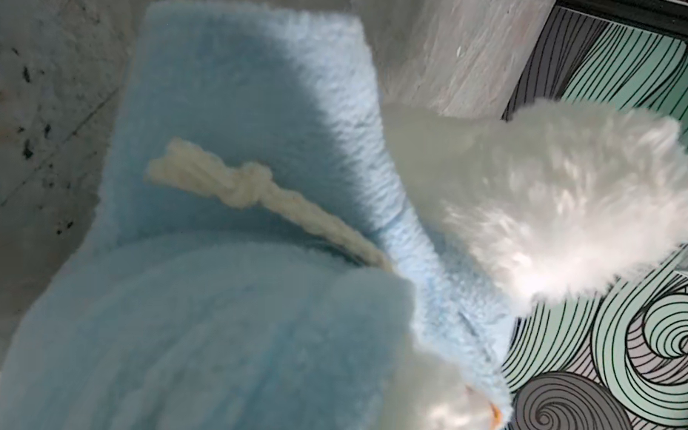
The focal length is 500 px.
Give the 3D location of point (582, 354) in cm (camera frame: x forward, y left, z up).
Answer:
(71.6, -33.8, -18.9)

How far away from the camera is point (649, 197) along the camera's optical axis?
0.464ft

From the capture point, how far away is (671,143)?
149 millimetres

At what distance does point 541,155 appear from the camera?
0.14m

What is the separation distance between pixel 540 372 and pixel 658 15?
499mm

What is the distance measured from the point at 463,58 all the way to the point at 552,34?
428 millimetres

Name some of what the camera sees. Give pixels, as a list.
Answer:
- light blue fleece hoodie (196,415)

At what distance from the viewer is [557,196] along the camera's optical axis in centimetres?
13.8

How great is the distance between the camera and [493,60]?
1.789ft

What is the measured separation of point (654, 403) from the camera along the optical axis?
68.1 cm

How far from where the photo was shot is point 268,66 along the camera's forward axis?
0.09 m

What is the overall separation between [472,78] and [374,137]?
1.402 ft

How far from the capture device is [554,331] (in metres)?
0.73

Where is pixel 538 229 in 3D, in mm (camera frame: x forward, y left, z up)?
(138, -52, -4)
